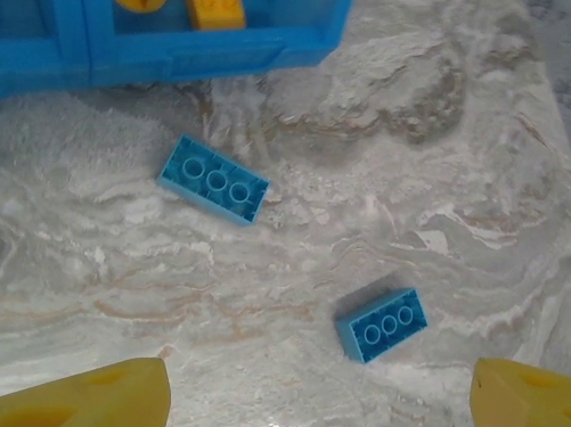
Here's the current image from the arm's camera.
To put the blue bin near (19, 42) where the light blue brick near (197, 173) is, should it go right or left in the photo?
right

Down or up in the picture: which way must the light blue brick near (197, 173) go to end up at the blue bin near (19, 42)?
up

